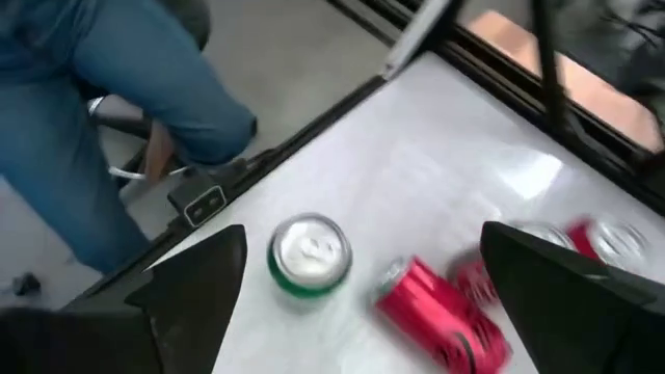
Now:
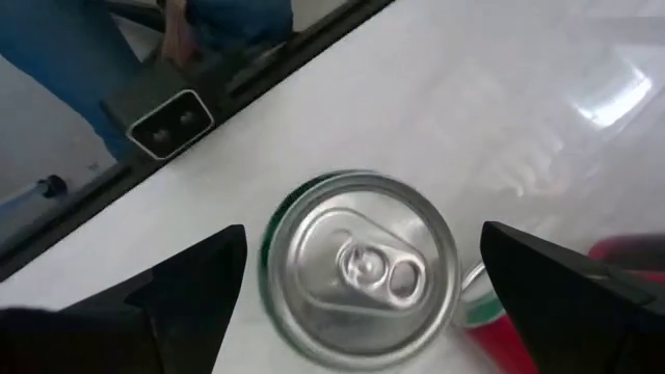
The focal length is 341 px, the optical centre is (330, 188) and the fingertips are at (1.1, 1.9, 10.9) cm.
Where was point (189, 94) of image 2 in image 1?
[217, 187]
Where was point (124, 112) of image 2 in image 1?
[181, 200]
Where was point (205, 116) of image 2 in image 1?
[221, 200]
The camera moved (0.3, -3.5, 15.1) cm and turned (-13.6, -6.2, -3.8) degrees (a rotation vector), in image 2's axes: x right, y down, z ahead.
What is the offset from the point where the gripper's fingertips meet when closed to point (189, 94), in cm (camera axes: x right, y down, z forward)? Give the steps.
In image 1: (217, 187)
Lens distortion: small
With the camera's turn undone = (217, 187) rotated by (13.6, 6.2, 3.8) degrees = (257, 99)
Parallax in x = 257 - 189 = 68 px
Pixels from centre = 257 - 330 = -73 px
Depth = (focal length * move right - pixels from centre * move ahead) / parallax = (341 * 0.3 - (-73) * 15.1) / 68 = (102.3 - (-1102.3)) / 68 = 1204.6 / 68 = 17.7 cm
Right of the camera = (x - centre x) * depth / focal length = (189 - 330) * 17.7 / 341 = -7.3 cm
Down from the camera = (y - centre y) * depth / focal length = (94 - 188) * 17.7 / 341 = -4.9 cm
Offset = (right, down, depth) - fingertips = (-7.3, -4.9, 17.7) - (1.1, 1.9, 10.9) = (-8.4, -6.8, 6.8) cm
If I closed now, would that point be between the fingertips? no
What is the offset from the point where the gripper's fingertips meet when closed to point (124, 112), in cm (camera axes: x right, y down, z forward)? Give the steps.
In image 1: (181, 200)
Lens distortion: small
With the camera's turn undone = (181, 200) rotated by (13.6, 6.2, 3.8) degrees = (223, 111)
Parallax in x = 223 - 124 = 99 px
Pixels from centre = 223 - 330 = -107 px
Depth = (focal length * move right - pixels from centre * move ahead) / parallax = (341 * 0.3 - (-107) * 15.1) / 99 = (102.3 - (-1615.7)) / 99 = 1718 / 99 = 17.4 cm
Right of the camera = (x - centre x) * depth / focal length = (124 - 330) * 17.4 / 341 = -10.5 cm
Down from the camera = (y - centre y) * depth / focal length = (112 - 188) * 17.4 / 341 = -3.9 cm
Offset = (right, down, depth) - fingertips = (-10.5, -3.9, 17.4) - (1.1, 1.9, 10.9) = (-11.6, -5.8, 6.5) cm
If I closed now, would that point be between the fingertips? no
